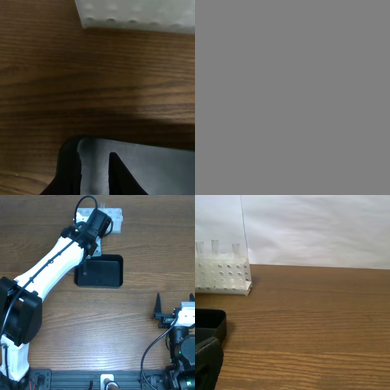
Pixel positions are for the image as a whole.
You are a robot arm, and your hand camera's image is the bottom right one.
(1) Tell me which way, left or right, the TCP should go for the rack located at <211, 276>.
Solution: Left
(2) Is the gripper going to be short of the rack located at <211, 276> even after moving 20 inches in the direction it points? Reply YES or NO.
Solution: NO
